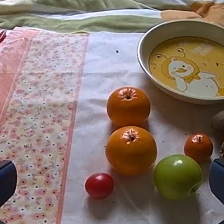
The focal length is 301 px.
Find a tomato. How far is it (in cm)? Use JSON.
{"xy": [99, 185], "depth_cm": 33.3}
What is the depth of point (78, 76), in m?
0.491
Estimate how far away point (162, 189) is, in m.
0.321
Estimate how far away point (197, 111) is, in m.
0.431
